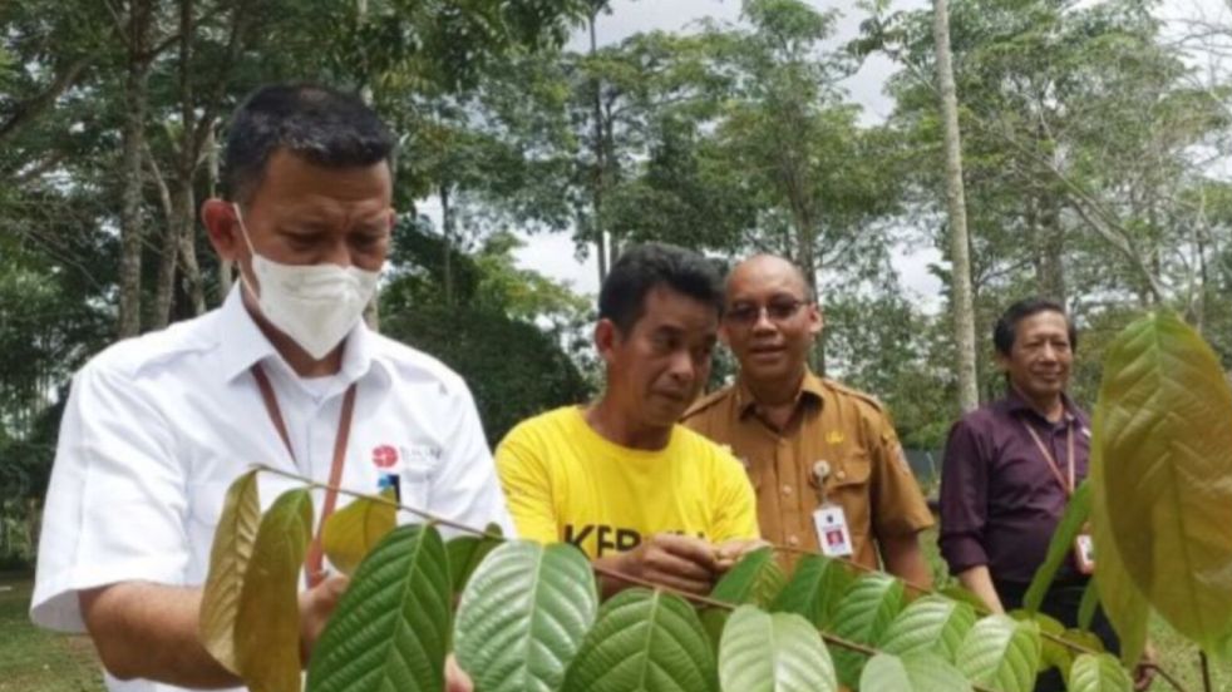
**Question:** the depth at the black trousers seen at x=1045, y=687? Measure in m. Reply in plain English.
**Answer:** 3.49 m or so.

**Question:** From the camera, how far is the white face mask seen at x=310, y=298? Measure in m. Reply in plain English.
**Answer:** 2.06 m from the camera.

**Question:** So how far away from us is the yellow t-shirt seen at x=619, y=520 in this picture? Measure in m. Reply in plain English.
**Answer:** I'd say 2.74 m.

